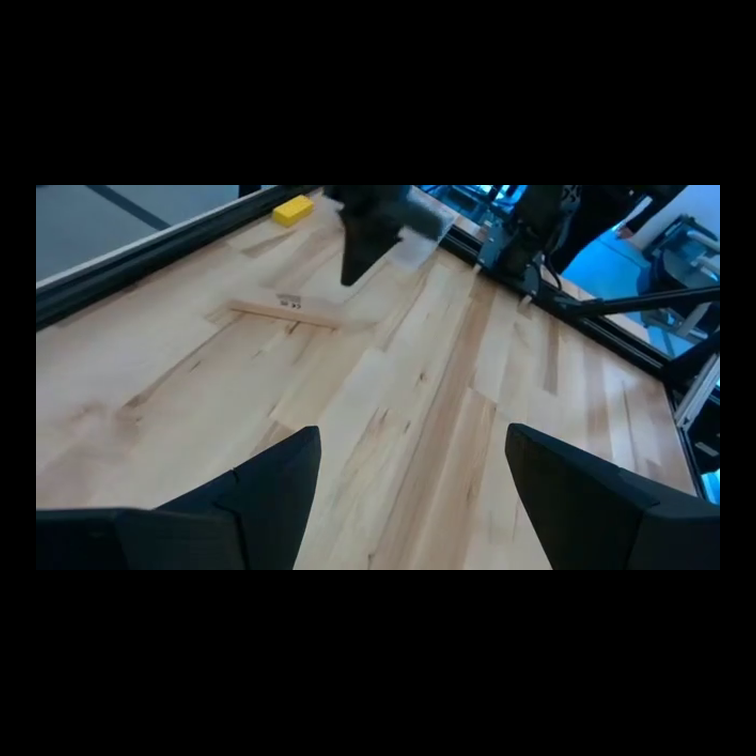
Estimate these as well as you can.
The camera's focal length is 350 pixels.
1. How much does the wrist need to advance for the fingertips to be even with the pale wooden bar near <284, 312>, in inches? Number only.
11.7
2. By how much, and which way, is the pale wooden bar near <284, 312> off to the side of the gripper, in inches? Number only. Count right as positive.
-4.8
